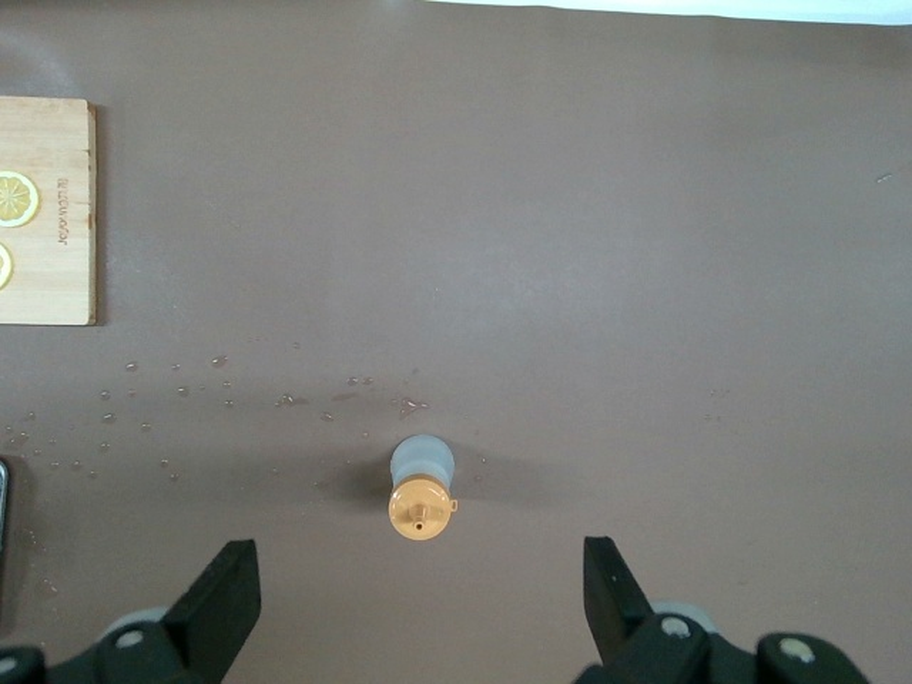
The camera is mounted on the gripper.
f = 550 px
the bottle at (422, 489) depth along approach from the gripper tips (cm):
28.8
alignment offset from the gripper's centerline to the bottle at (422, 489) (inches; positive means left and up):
0.7, -3.8
